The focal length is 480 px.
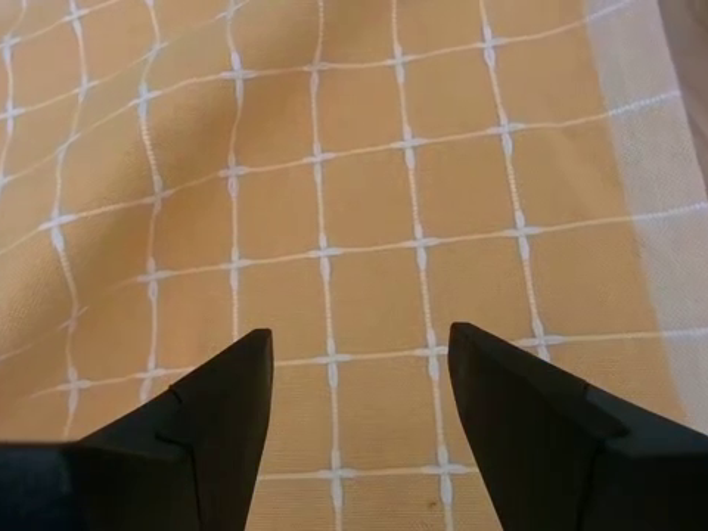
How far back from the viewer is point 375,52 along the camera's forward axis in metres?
0.180

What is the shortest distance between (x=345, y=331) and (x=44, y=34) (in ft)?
0.625

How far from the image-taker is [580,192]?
0.159m

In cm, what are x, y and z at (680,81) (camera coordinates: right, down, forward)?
(10.7, -6.0, 16.4)

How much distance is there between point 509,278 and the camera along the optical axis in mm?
156

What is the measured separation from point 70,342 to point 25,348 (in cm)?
1.7

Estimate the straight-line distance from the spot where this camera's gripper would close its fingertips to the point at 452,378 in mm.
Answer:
20

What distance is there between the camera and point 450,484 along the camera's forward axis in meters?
0.144

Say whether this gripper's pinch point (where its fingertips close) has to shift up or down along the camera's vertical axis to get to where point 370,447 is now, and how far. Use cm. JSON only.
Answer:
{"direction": "down", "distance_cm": 3.7}

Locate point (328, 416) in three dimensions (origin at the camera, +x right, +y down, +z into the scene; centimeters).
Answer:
(-0.9, 4.9, 15.3)

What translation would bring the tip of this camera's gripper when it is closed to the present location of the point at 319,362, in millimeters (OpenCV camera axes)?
(-13, 12, 47)

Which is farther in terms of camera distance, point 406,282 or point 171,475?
point 406,282

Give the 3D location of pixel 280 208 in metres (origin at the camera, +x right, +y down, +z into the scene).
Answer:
(-0.027, -0.020, 0.171)

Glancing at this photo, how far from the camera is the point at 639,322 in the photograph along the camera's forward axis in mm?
148

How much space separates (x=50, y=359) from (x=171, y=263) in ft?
0.190

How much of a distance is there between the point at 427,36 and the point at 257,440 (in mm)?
156

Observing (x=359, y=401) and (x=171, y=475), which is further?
(x=359, y=401)

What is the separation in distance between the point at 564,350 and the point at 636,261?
0.036m

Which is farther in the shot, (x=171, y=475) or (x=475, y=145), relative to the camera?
(x=475, y=145)

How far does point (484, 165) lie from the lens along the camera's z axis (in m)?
0.165

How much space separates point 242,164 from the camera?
17.6cm

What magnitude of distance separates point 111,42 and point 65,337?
12.7 cm

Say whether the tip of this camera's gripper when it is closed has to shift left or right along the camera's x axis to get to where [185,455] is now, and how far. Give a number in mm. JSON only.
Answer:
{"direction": "left", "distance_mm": 22}

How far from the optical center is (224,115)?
178mm

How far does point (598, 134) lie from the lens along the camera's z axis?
16.3 cm
